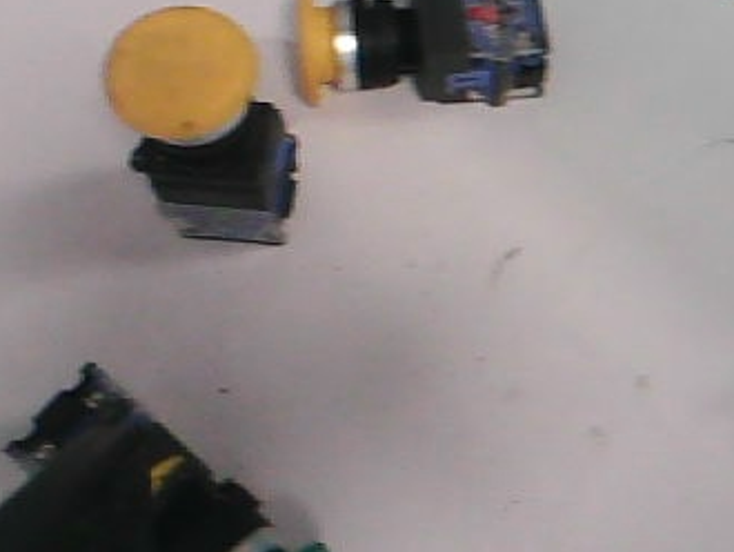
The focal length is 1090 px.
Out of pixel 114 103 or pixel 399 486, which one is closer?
pixel 114 103

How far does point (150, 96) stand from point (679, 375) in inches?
6.30

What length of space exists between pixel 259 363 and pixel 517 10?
0.128 meters

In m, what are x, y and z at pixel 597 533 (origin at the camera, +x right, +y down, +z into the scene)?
(0.060, 0.067, 0.292)

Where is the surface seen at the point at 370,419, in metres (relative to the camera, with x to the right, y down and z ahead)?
(0.001, 0.039, 0.309)

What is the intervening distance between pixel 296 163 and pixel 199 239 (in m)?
0.036

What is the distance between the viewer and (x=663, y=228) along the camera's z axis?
0.318 meters

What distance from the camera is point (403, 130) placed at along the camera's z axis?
0.340 m

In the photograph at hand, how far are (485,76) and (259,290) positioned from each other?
0.303 ft

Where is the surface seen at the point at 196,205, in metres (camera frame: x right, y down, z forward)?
(-0.047, -0.020, 0.311)

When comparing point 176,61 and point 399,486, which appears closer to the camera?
point 176,61

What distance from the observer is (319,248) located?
32.9 cm

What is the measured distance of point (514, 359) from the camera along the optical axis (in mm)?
310

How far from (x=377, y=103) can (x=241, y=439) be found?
4.31 inches

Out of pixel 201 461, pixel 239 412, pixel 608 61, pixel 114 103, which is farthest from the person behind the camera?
pixel 608 61

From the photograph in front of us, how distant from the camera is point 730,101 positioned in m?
0.330

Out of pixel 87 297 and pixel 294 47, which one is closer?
pixel 87 297

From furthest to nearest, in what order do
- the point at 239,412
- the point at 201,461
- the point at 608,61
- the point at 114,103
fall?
the point at 608,61 → the point at 239,412 → the point at 201,461 → the point at 114,103

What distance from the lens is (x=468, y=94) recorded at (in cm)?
33.5

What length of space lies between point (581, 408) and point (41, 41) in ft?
0.689

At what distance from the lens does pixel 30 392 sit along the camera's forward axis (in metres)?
0.323

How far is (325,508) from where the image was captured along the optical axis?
303 millimetres

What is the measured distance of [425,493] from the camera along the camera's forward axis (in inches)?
11.84
